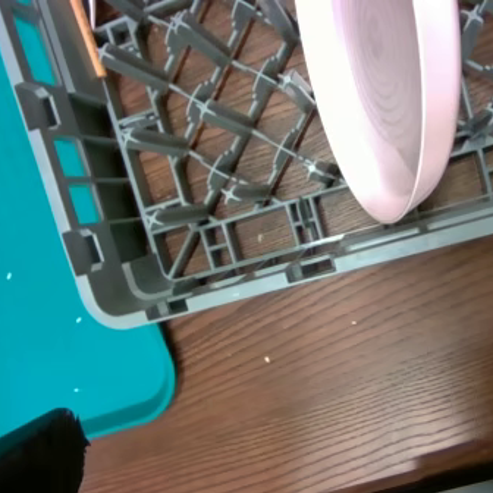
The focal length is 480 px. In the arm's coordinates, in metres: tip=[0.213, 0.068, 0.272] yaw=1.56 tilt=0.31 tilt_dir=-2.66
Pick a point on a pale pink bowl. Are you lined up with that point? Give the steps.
Pale pink bowl: pixel (379, 43)
Where the gripper would land: (354, 274)
Offset right in the image ≈ 0.010 m
Offset up in the image ≈ 0.124 m
Image right, in the arm's axes = (cos(yaw), sin(yaw)) = (cos(1.56), sin(1.56)) = (0.011, 1.000)
Image up, in the arm's axes = (-sin(yaw), cos(yaw)) = (-1.000, 0.011)
Move = offset right × image right + offset up × image up = 0.010 × (0.011, 1.000) + 0.124 × (-1.000, 0.011) = (-0.124, 0.011) m
Goal = tip + move = (0.213, 0.068) + (-0.124, 0.011) = (0.089, 0.079) m
Distance to move = √((-0.124)² + 0.011²) = 0.124 m
Lined up (within 0.02 m)? 0.124 ≥ 0.02, so no
